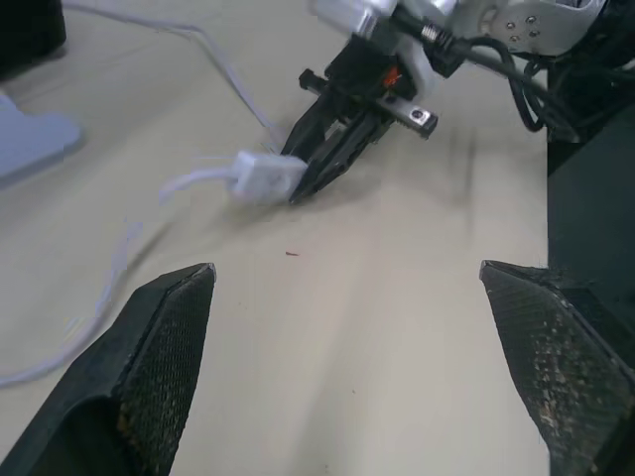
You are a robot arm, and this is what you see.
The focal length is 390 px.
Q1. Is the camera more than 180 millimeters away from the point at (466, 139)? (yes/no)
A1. yes

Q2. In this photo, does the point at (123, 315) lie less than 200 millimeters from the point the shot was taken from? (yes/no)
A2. yes

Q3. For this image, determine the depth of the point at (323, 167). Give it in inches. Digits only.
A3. 9.4

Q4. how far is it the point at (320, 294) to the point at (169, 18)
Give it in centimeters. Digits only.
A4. 34.1

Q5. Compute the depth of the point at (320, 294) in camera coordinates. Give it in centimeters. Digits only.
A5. 22.6

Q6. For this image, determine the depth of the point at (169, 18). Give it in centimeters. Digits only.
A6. 39.2

